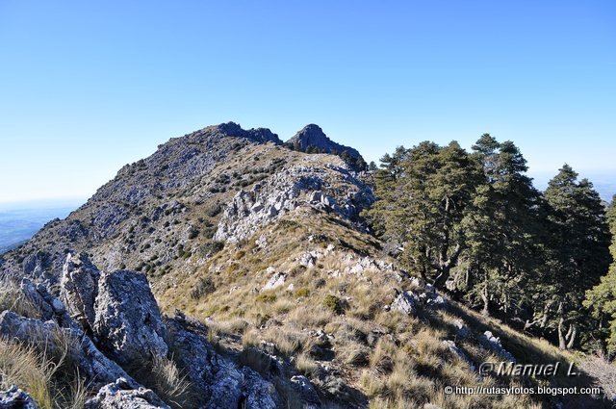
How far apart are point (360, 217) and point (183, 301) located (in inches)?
954

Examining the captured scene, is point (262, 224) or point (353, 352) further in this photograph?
point (262, 224)

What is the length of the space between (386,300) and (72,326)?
10.7 metres

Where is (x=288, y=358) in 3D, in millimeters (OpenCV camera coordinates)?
(-521, 4068, 8172)

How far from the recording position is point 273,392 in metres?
5.54

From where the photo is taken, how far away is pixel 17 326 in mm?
3840

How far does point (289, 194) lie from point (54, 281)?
48.4 meters

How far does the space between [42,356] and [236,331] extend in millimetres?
6393

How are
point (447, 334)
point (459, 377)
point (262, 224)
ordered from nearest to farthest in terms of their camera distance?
1. point (459, 377)
2. point (447, 334)
3. point (262, 224)

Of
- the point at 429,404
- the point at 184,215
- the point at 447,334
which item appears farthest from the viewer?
the point at 184,215

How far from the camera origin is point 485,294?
25.1 meters

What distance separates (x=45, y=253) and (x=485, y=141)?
84.8 m

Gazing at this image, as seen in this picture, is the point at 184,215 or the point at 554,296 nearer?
the point at 554,296

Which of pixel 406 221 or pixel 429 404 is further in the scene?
pixel 406 221

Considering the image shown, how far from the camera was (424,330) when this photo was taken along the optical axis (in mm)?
10836

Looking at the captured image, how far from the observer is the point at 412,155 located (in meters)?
26.5

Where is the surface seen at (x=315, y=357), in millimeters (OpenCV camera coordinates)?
(203, 4293, 8680)

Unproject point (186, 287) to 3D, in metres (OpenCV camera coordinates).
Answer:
(-11.10, 7.55, 28.20)

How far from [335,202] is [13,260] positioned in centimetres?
7813

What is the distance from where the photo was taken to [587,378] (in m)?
12.9

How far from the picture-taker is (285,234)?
28.6 meters

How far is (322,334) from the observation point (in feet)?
32.4

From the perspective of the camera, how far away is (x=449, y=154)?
68.3 feet
